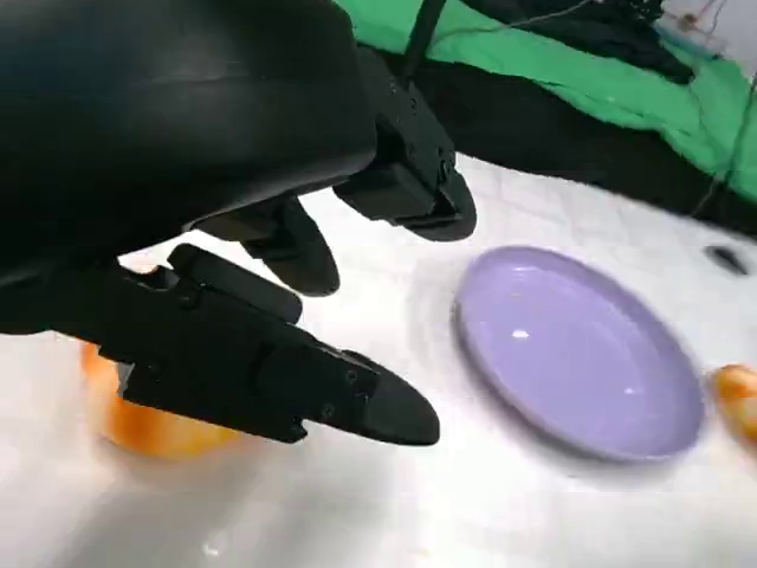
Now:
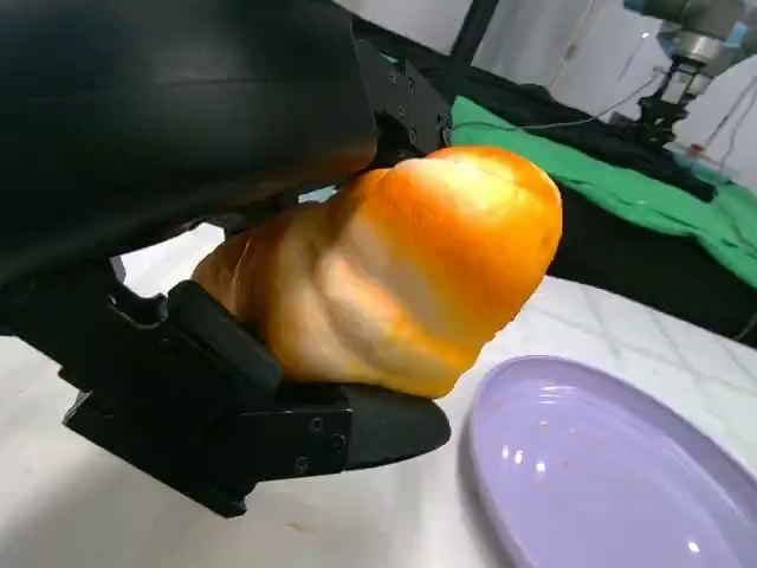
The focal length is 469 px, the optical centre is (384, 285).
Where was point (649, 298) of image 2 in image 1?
[615, 187]
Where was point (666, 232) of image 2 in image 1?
[632, 127]
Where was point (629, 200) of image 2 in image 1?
[600, 98]
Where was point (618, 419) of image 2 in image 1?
[572, 290]
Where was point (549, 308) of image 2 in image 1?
[524, 204]
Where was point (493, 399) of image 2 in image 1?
[478, 281]
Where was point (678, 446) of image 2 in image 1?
[614, 307]
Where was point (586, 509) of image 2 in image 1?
[541, 351]
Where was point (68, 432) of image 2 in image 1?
hidden
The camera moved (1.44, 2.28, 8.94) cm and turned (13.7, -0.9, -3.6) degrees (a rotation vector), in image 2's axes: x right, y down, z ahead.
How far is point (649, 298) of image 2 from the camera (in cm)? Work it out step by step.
Match in image 1: (615, 187)
Lens distortion: small
Corrected for the turn = (615, 187) rotated by (-13.7, 0.9, 3.6) degrees = (622, 315)
Disparity in x = 622 - 649 = -27 px
Pixels from centre = 622 - 384 = 238 px
Depth = (focal length × move right - pixels from centre × move ahead) / disparity = (469 × 1.44 - 238 × 8.94) / (-27) = (675.36 - 2127.72) / (-27) = -1452.36 / (-27) = 53.8 cm
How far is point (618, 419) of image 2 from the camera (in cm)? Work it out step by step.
Match in image 1: (572, 290)
Lens distortion: small
Corrected for the turn = (572, 290) rotated by (-13.7, 0.9, 3.6) degrees = (583, 418)
Disparity in x = 583 - 618 = -35 px
Pixels from centre = 583 - 384 = 199 px
Depth = (focal length × move right - pixels from centre × move ahead) / disparity = (469 × 1.44 - 199 × 8.94) / (-35) = (675.36 - 1779.06) / (-35) = -1103.7 / (-35) = 31.5 cm
